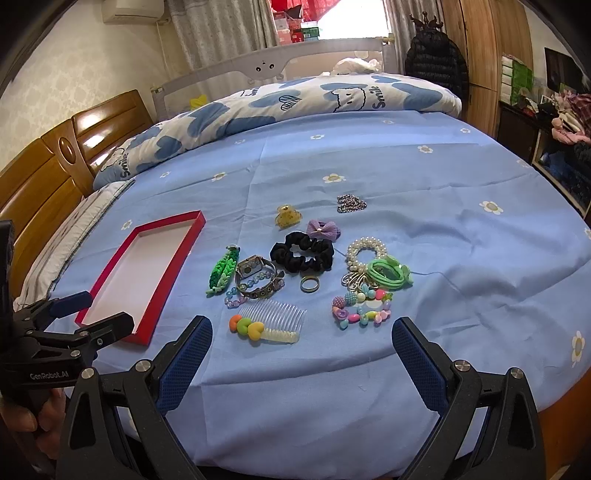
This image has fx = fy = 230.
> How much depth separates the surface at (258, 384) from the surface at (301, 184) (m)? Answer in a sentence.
How much farther the surface at (301, 184) is than the surface at (258, 384) from the camera: 0.279 m.
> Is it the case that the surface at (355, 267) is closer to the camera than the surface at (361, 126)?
yes
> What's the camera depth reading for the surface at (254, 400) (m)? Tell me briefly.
The depth of the surface at (254, 400) is 0.179 m.
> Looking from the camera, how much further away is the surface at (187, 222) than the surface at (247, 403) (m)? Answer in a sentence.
The difference in camera distance, the surface at (187, 222) minus the surface at (247, 403), is 0.265 m.
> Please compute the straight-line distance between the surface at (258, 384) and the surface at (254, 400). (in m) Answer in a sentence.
In the real scene, the surface at (258, 384) and the surface at (254, 400) are separated by 0.017 m, point to point.
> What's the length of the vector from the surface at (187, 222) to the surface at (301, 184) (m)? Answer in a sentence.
The distance of the surface at (187, 222) from the surface at (301, 184) is about 0.259 m.
